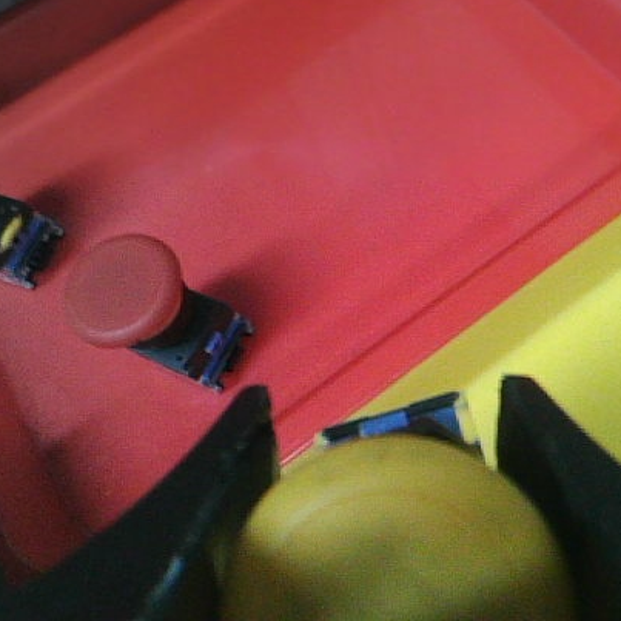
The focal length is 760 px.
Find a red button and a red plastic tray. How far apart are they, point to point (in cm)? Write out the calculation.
Red button: at (124, 298), depth ≈ 23.9 cm
Red plastic tray: at (382, 119), depth ≈ 34.4 cm
Offset across the image ≈ 10.9 cm
Depth offset = 34.4 − 23.9 = 10.5 cm
Total distance = √(offset across the image² + depth offset²) = √(10.9² + 10.5²) = 15.1 cm
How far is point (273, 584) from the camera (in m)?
0.079
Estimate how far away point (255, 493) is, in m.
0.091
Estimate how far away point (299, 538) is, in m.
0.081
